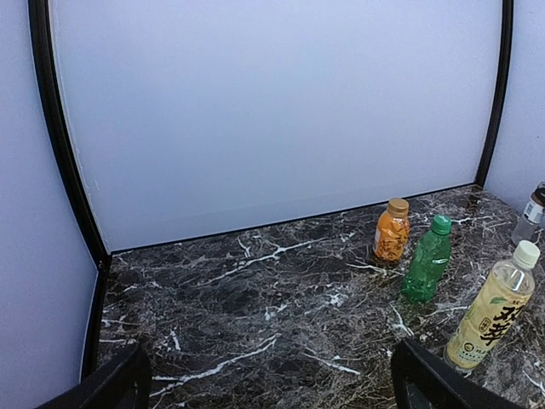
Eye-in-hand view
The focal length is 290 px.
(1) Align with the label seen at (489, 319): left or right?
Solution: Right.
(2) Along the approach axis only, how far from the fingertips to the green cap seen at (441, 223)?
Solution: About 26.4 cm.
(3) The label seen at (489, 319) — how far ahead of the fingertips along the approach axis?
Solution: About 12.0 cm.
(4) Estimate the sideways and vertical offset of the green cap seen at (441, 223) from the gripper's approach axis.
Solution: 24.9 cm right and 8.6 cm down.
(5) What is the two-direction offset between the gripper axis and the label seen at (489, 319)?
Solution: 26.2 cm right and 14.1 cm down.
